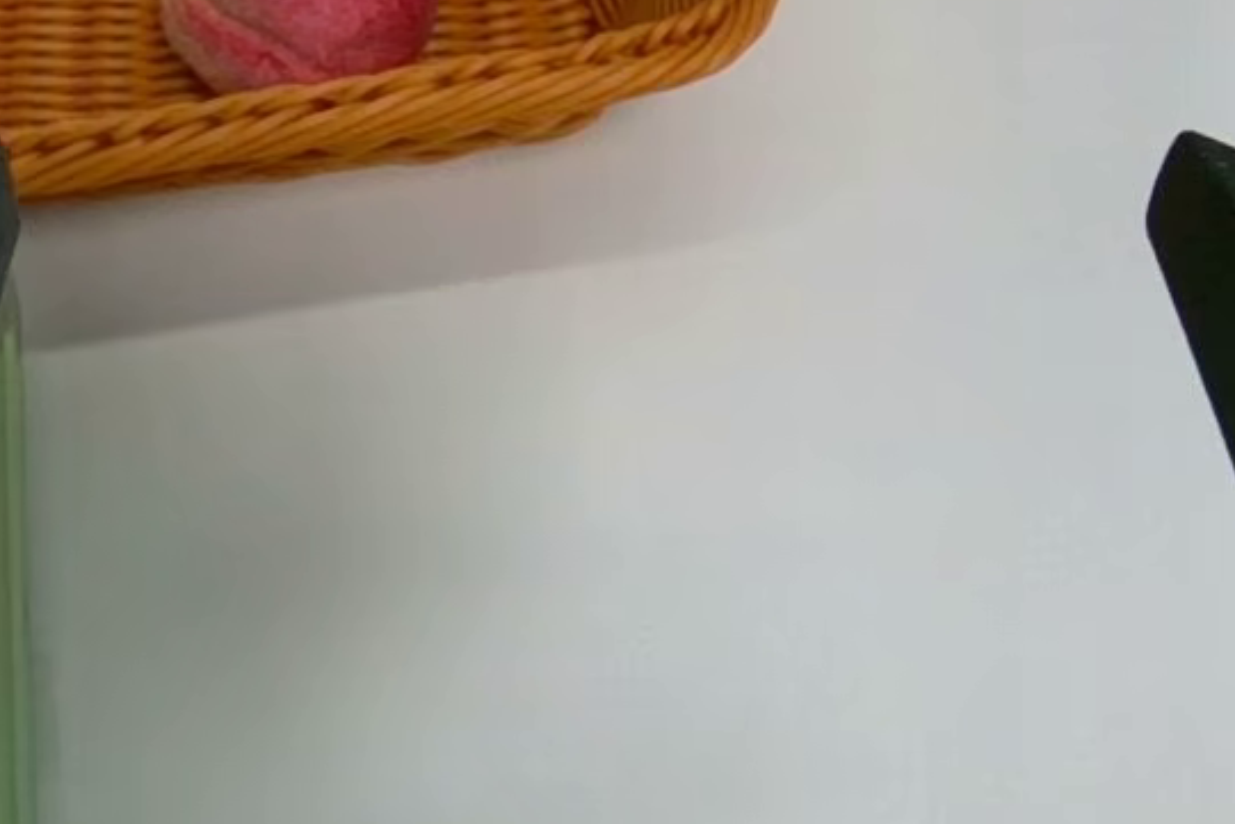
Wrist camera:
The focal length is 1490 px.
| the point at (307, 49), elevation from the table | 7 centimeters |
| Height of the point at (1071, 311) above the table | 0 centimeters |
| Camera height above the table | 39 centimeters |
